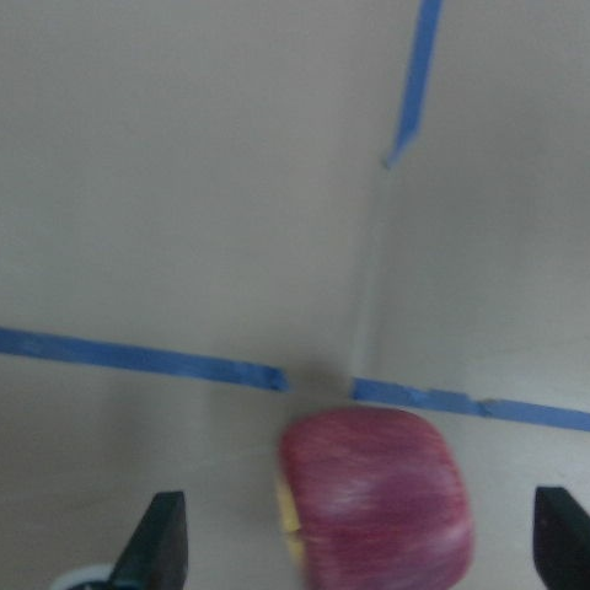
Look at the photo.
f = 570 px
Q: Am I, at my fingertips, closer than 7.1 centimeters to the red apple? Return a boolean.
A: True
